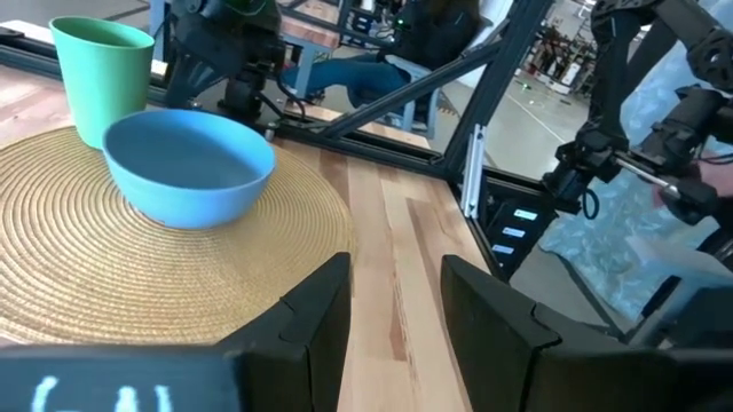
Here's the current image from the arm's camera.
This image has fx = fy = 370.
**Question:** Find the depth of the spot at pixel x=503, y=150. Report lengths in centimetres.
**Answer:** 277.9

**Question:** Compare the depth of the spot at pixel x=470, y=58 and the spot at pixel x=611, y=285. Which is farther?
**Answer:** spot at pixel x=611, y=285

**Question:** Where along the depth axis is the spot at pixel x=491, y=329, counting from the camera? Report lengths in centimetres.
**Answer:** 7.5

**Question:** the depth at the spot at pixel x=245, y=71? Report lengths in centimetres.
**Answer:** 52.7

**Question:** Is the camera more than 59 cm away from the spot at pixel x=65, y=272?
**Answer:** No.

**Question:** Report the depth value at the spot at pixel x=395, y=363. Report lengths in centimetres.
**Answer:** 31.7

